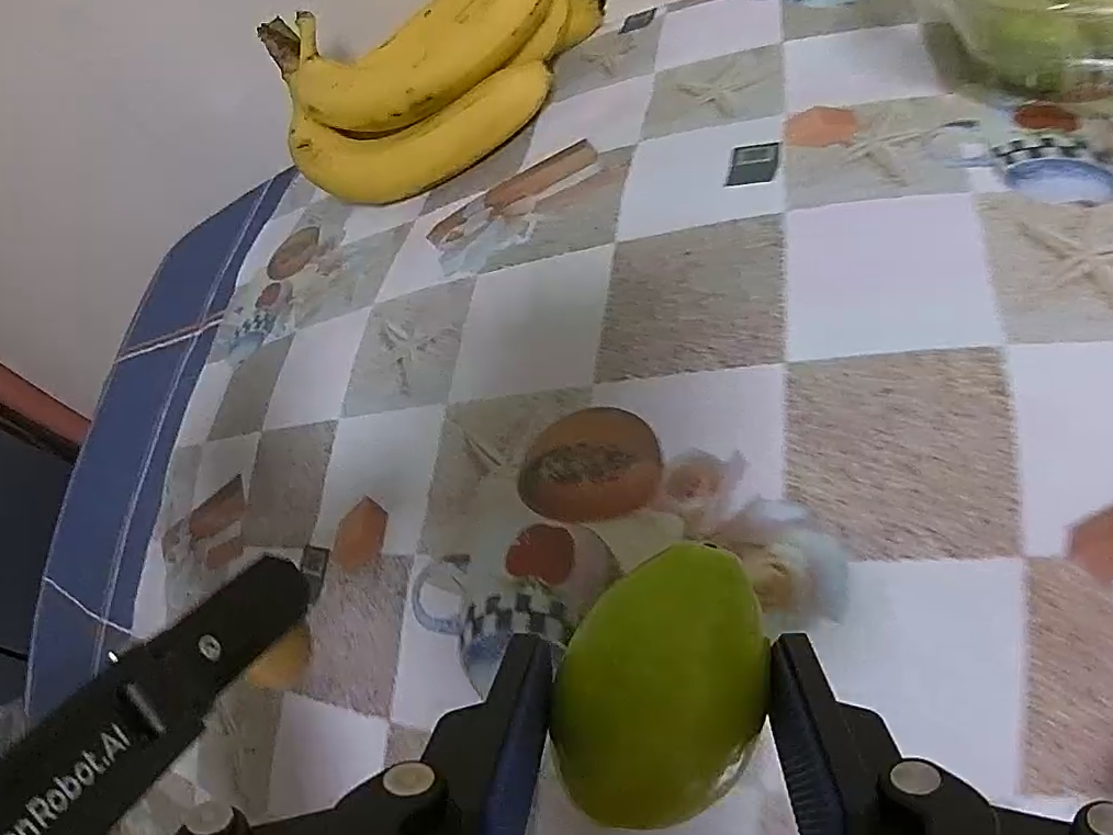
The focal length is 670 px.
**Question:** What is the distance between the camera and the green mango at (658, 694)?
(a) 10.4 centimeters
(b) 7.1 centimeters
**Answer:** (a) 10.4 centimeters

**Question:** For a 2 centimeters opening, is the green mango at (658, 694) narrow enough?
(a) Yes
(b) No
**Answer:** (b) No

